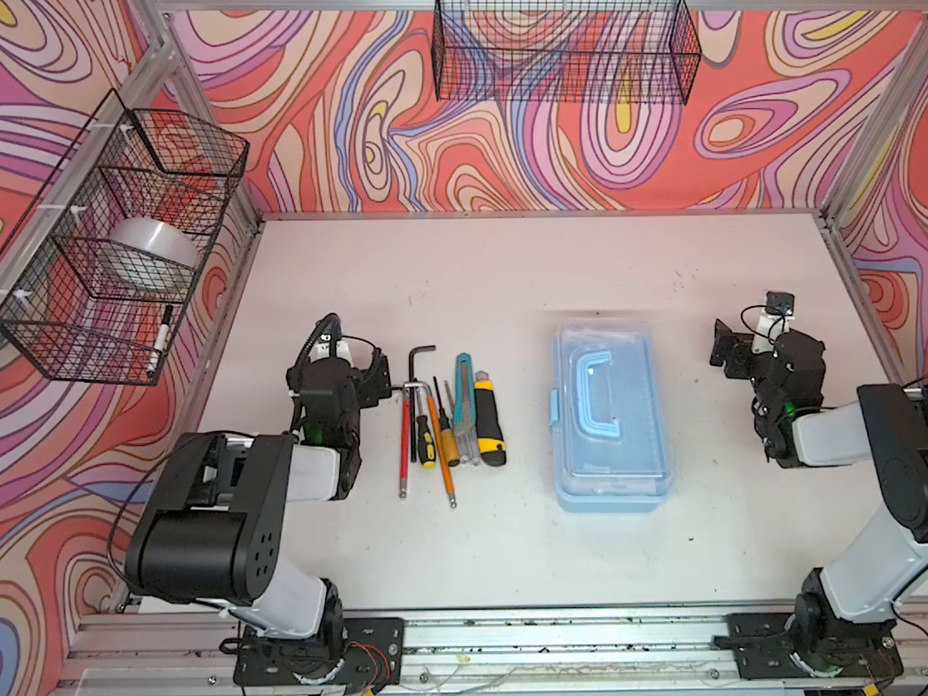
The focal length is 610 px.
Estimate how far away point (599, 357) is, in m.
0.880
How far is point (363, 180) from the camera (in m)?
1.216
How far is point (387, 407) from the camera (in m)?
0.968
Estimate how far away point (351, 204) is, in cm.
126.1
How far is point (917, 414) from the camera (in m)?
0.529
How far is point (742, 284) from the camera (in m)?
1.129
